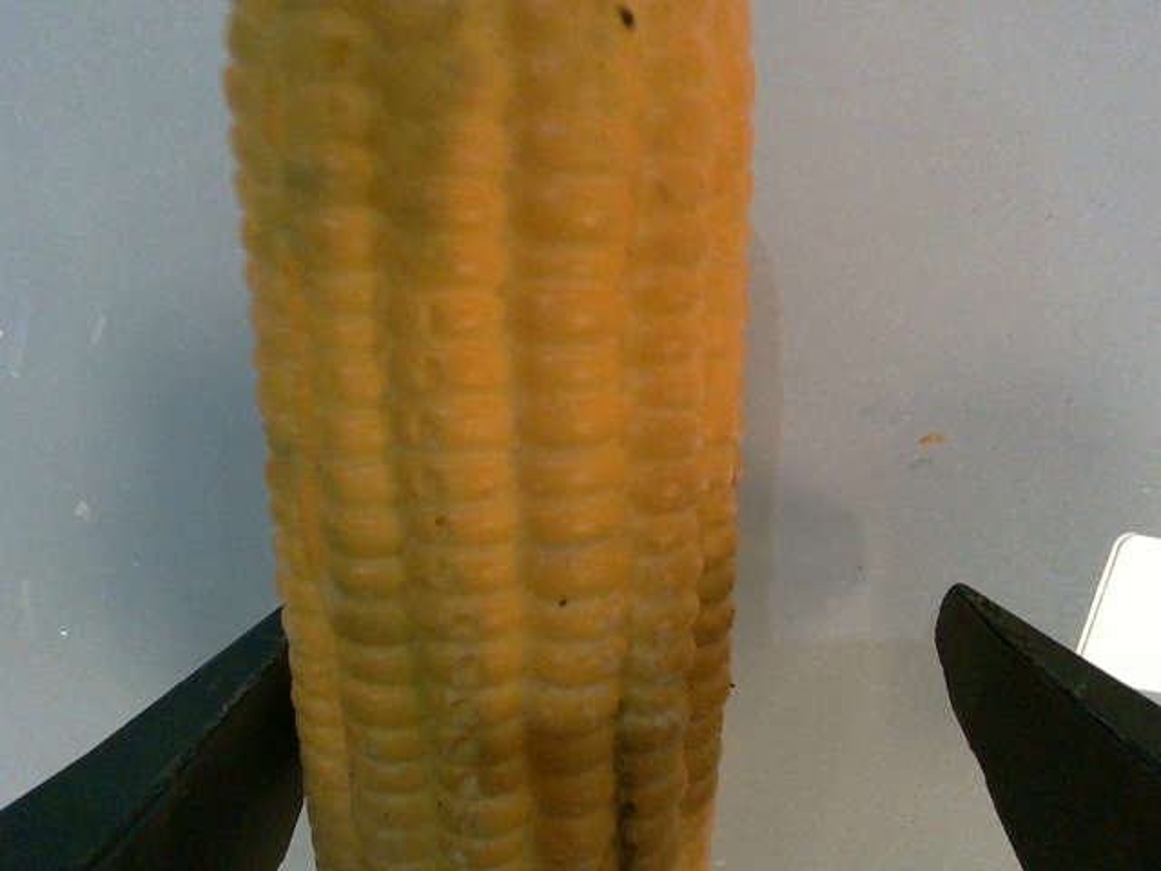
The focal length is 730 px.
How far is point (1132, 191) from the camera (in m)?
0.103
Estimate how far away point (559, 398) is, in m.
0.061
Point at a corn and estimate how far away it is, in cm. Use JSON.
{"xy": [494, 195], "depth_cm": 5.7}
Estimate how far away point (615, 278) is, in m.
0.061
